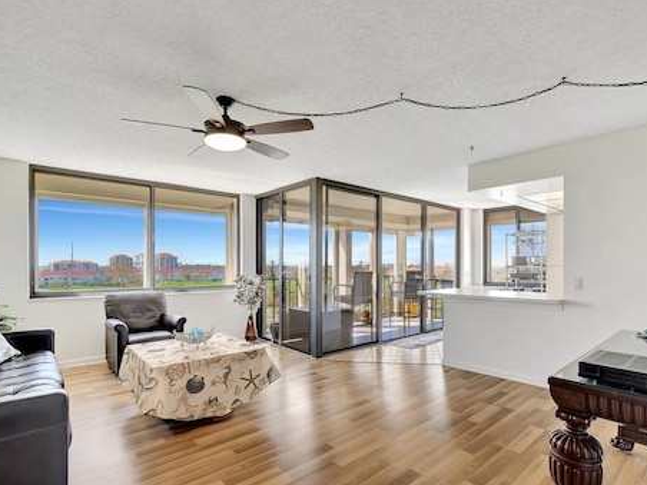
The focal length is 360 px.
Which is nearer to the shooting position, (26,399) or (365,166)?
(26,399)

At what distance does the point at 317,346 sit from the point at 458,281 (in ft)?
13.0

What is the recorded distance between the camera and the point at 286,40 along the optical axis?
205 cm

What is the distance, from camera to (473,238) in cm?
790

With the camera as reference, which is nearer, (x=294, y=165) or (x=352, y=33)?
(x=352, y=33)

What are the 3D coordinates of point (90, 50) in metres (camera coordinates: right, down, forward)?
(-1.32, -1.08, 2.15)

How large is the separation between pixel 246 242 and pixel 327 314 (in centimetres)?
197

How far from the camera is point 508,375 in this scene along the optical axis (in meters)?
3.96

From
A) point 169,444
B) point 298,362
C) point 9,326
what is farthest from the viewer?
point 298,362

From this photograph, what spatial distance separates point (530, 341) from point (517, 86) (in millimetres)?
2651

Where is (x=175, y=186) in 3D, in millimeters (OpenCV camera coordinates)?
(-2243, -825, 5586)

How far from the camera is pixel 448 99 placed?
8.99ft

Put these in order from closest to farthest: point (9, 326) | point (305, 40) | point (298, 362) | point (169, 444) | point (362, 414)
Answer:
point (305, 40) → point (169, 444) → point (362, 414) → point (9, 326) → point (298, 362)

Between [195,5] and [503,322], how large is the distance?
4050 millimetres

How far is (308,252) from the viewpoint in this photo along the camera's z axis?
17.6 feet

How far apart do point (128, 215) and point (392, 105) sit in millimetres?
4155

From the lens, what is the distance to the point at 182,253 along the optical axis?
5665mm

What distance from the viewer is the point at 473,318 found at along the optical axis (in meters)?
4.35

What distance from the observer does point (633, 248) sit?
325cm

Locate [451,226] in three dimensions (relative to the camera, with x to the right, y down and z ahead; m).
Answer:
(2.67, -0.30, 7.62)

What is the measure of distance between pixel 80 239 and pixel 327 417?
161 inches

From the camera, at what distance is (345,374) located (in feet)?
13.6

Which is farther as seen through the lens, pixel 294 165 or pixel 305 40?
pixel 294 165
